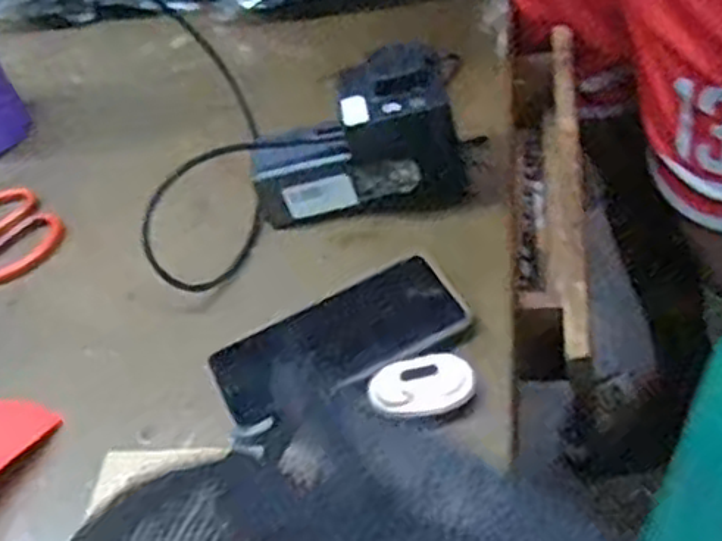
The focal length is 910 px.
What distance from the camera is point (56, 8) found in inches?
37.30

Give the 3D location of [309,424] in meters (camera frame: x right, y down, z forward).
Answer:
(-0.032, 0.095, 0.563)

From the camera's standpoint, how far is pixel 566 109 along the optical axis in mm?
737

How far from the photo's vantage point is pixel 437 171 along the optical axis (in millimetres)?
673

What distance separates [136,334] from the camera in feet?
2.171

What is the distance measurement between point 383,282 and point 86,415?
0.726 feet

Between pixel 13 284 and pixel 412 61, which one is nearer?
pixel 412 61

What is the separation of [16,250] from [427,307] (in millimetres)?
341

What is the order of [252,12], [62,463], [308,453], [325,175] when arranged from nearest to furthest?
[308,453]
[62,463]
[325,175]
[252,12]

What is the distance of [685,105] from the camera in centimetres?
73.6

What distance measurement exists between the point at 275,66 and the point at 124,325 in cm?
35.2

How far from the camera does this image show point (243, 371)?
1.968ft

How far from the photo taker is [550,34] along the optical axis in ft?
2.624

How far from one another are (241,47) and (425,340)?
0.452 meters

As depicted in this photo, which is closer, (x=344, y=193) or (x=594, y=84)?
(x=344, y=193)

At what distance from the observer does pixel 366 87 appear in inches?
24.97

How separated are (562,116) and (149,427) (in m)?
0.405

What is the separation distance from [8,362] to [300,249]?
22.3cm

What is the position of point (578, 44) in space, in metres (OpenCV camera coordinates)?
(0.196, -0.203, 0.810)

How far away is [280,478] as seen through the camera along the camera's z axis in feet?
1.746

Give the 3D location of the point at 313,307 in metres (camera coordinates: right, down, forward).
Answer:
(-0.033, 0.026, 0.632)

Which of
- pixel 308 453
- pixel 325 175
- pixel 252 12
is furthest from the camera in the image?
pixel 252 12

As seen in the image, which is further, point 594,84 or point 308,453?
point 594,84
